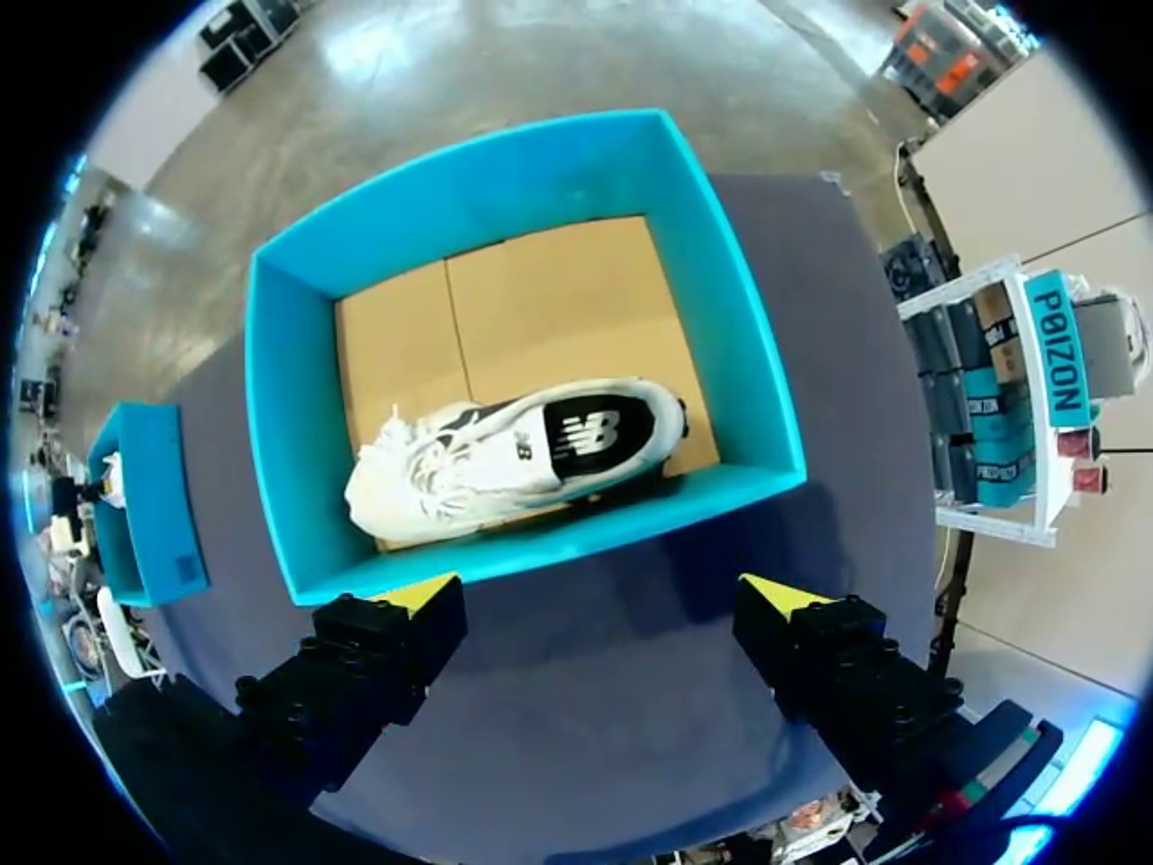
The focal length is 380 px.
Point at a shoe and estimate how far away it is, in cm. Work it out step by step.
Position in the image: (454, 473)
Endpoints: (506, 402), (523, 512)
Size in the image = √((523 − 506)² + (512 − 402)²) = 111 px
True size ≈ 7.3 cm
Depth = focal length × true size / size in the image = 380 × 7.3 / 111 = 25.0 cm
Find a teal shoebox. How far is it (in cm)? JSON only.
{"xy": [487, 190], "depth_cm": 25.8}
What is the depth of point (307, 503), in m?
0.242
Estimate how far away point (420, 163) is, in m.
0.201
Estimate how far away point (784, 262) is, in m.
0.358
